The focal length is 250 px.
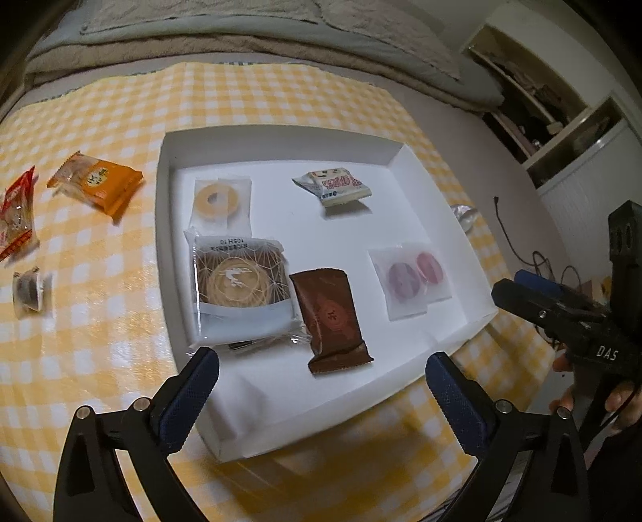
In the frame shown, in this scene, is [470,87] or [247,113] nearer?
[247,113]

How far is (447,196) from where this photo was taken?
381 mm

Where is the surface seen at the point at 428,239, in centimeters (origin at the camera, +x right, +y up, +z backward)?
(13.7, 5.5, -31.2)

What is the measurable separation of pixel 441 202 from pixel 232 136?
254mm

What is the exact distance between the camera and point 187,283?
175 mm

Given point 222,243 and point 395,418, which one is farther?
point 395,418

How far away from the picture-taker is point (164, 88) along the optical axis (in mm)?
248

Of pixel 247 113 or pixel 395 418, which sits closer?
pixel 395 418

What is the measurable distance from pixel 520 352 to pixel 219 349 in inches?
17.03

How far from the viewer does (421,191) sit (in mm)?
312

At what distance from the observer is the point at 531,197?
31.75 inches

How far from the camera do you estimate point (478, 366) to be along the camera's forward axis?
0.262m

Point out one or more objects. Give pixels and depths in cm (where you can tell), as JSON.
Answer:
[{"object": "orange packet", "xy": [95, 184]}, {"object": "large clear cake pack", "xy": [240, 289]}, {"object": "yellow ring cookie", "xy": [220, 200]}, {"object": "white tray", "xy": [476, 321], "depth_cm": 27.0}, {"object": "small dark packet", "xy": [28, 293]}, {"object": "brown packet", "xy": [331, 317], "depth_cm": 19.6}]

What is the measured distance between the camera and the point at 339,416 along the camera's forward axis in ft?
0.529

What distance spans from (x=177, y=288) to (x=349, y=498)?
0.215 m

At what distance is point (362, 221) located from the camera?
10.71 inches

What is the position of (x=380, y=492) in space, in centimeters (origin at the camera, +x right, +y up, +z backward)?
(5.1, -18.4, -16.4)

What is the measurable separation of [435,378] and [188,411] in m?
0.098
